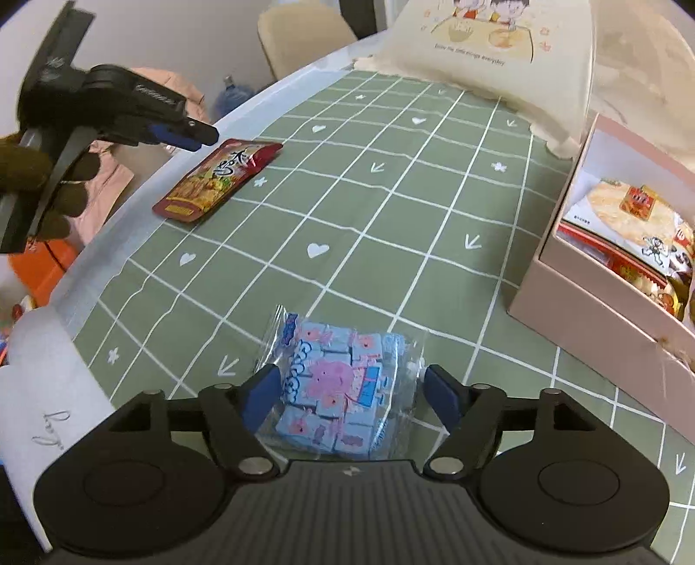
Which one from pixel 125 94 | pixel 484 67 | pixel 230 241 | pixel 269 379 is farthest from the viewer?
pixel 484 67

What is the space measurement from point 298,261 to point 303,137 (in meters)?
0.177

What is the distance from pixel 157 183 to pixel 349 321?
1.027 feet

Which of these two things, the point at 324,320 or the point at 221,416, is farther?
the point at 324,320

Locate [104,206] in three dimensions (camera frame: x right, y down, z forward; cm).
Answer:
(-68.7, -24.6, 68.2)

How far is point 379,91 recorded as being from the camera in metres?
0.368

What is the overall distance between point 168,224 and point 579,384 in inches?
13.80

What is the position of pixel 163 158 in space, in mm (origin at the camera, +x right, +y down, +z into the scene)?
(-565, -409, 787)

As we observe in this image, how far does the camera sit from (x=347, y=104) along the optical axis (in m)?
0.353

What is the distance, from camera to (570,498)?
0.040 metres

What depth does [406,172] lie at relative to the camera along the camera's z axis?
0.848ft

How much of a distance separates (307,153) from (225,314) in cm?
18.3

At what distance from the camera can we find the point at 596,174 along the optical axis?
22.6 cm

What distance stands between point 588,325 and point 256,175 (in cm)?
29.5

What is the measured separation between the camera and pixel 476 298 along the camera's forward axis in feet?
0.607

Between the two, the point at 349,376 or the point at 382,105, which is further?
the point at 382,105

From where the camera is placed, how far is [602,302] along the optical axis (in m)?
0.116

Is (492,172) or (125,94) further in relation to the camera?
(492,172)

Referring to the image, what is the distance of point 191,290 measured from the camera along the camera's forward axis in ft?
0.714

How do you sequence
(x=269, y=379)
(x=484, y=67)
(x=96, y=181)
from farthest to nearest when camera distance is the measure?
1. (x=96, y=181)
2. (x=484, y=67)
3. (x=269, y=379)

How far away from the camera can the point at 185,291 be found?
0.715 ft

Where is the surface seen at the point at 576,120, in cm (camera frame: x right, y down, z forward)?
(23.6, -18.3, 24.1)

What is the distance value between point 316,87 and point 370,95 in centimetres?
10.2
